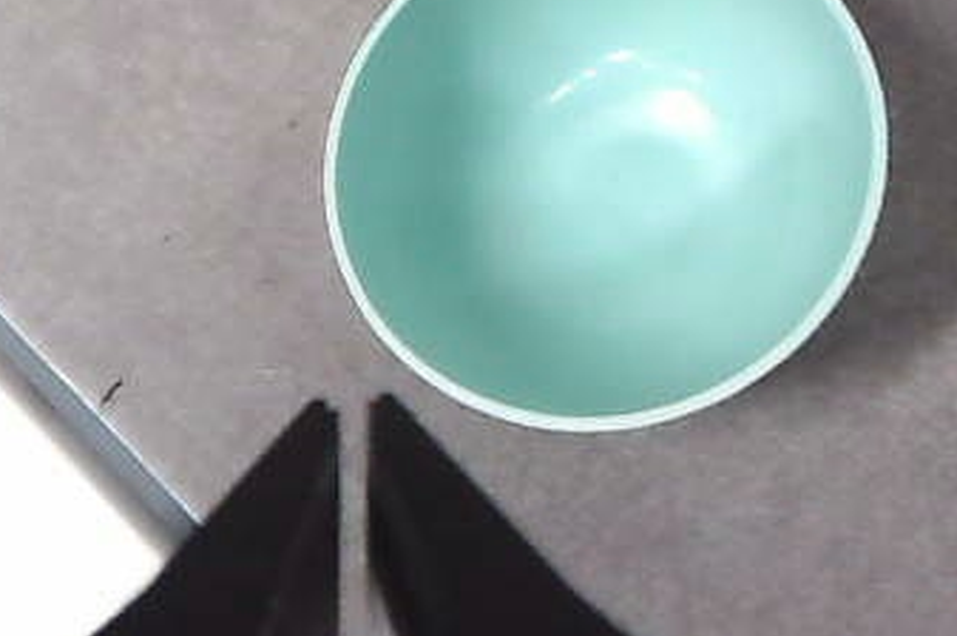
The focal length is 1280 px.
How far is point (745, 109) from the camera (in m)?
0.310
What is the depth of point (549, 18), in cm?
32.1
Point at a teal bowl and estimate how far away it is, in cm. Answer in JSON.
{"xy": [603, 163], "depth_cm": 32.9}
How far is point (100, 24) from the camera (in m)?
0.410
